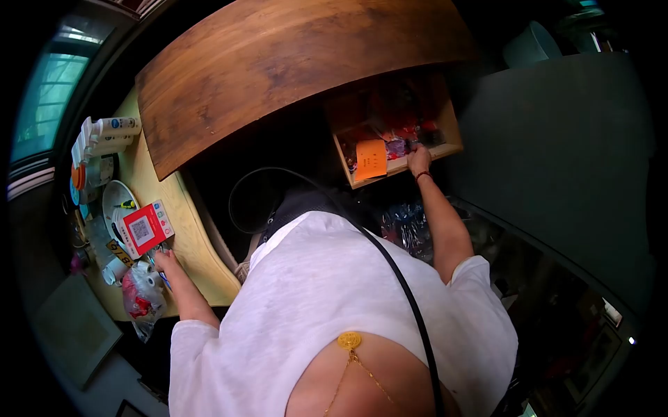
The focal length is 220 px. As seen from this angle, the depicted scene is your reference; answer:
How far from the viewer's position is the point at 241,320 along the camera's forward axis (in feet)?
0.551

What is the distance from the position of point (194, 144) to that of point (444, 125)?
30.49 inches

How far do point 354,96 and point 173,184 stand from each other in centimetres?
64.7

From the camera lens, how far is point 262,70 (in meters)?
0.355

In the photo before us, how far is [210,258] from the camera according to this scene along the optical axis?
577mm

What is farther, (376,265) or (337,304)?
(376,265)

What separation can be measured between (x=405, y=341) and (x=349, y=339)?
0.052 metres

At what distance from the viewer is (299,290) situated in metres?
0.195

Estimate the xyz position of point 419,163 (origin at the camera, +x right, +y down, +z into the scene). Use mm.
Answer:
(215, -111, 516)

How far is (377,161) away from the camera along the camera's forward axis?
0.664 m

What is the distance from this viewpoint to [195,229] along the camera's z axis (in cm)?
55.1

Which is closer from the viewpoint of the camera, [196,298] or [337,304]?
[337,304]

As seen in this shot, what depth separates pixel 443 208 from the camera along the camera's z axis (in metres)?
0.401

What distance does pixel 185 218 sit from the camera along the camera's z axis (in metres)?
0.539

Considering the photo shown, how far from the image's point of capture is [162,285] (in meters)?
0.617

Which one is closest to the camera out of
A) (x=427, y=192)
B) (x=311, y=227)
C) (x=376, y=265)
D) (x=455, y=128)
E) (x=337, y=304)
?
(x=337, y=304)

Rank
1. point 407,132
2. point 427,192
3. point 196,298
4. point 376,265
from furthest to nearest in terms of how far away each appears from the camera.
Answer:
point 407,132 → point 427,192 → point 196,298 → point 376,265

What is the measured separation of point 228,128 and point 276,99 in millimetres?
118

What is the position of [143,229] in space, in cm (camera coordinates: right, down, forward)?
(-58.0, 7.0, 44.8)

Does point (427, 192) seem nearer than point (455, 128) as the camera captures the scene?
Yes

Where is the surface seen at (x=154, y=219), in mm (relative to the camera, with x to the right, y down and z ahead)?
(-562, 40, 487)

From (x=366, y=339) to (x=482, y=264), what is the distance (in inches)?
8.08

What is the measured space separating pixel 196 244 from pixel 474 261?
2.341 feet
